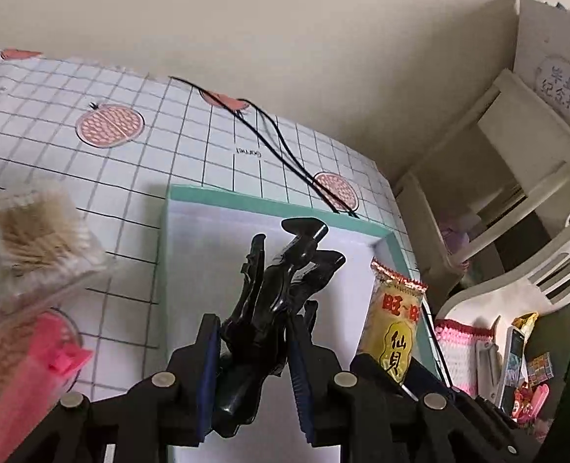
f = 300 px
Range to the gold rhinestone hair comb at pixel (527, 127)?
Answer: I can't spot any gold rhinestone hair comb.
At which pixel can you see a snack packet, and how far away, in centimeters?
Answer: (396, 331), 17.6 cm
